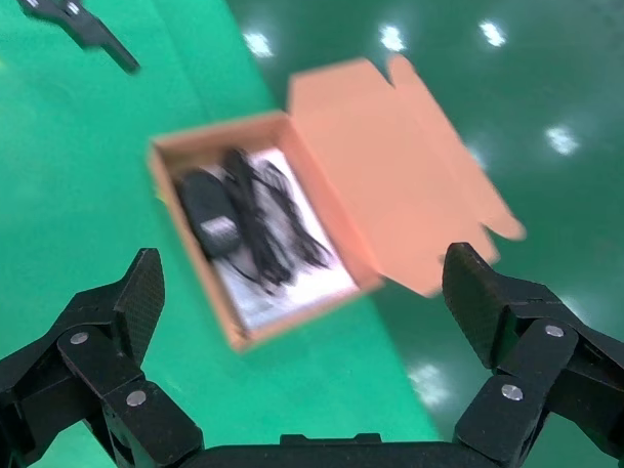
- range to point (528, 405): 8.1 centimetres
- point (28, 387) z distance from camera: 8.7 centimetres
- point (546, 336) distance to camera: 10.2 centimetres
- camera range to point (491, 316): 12.2 centimetres
